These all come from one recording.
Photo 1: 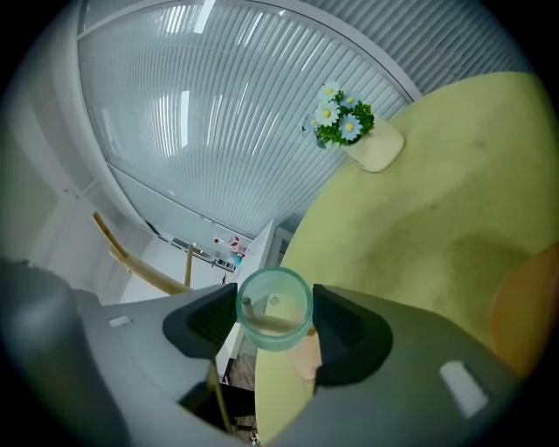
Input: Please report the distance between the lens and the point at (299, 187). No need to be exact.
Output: Approx. 539 mm.
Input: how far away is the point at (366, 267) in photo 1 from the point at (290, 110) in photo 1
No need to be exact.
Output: Approx. 426 mm.
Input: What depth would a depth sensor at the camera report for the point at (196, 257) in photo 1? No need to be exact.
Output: Approx. 2389 mm.
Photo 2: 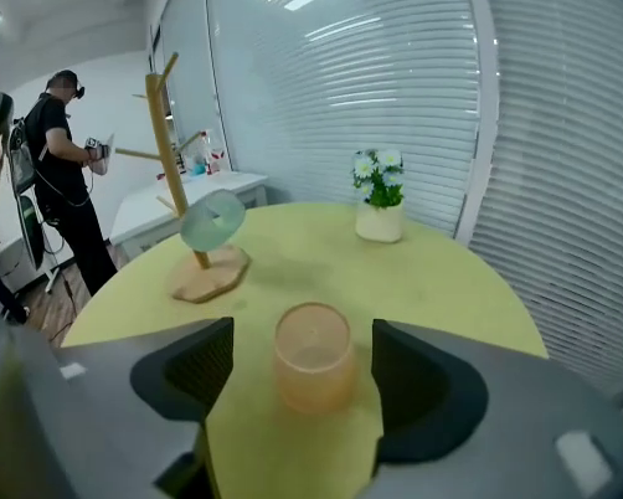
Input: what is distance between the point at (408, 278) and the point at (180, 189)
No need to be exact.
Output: Approx. 384 mm.
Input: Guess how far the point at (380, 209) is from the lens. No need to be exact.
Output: Approx. 334 mm.
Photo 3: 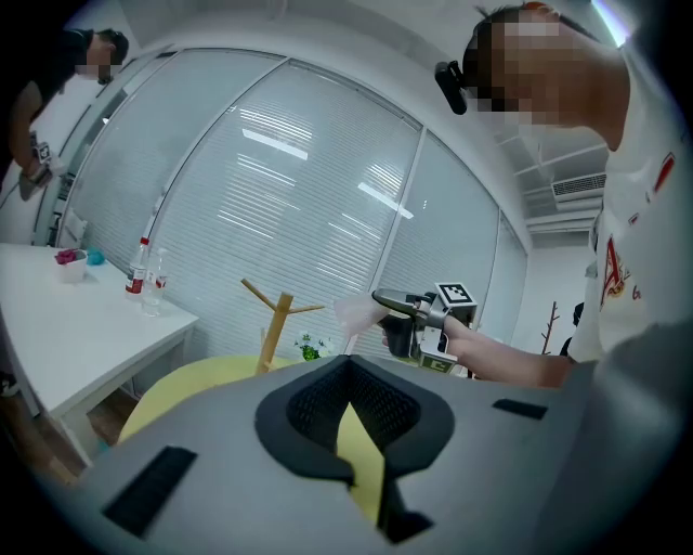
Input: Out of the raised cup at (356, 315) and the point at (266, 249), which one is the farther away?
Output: The point at (266, 249).
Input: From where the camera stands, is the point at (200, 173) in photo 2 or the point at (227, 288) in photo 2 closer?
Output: The point at (227, 288) in photo 2.
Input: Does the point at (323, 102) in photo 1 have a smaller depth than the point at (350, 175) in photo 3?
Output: Yep.
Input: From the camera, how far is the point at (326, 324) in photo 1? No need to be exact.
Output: Approx. 67 mm.
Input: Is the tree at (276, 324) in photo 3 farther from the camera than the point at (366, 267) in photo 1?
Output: Yep.
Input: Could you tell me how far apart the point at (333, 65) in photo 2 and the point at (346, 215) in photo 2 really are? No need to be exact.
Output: Approx. 431 mm.
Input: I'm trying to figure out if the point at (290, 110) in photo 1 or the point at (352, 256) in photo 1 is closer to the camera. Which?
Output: The point at (352, 256) in photo 1.
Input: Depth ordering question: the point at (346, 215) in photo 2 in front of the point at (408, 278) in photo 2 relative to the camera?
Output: Nope.
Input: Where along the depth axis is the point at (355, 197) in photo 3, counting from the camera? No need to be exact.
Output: Approx. 764 mm.
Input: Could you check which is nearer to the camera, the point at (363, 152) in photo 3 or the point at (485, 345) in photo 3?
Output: The point at (485, 345) in photo 3.
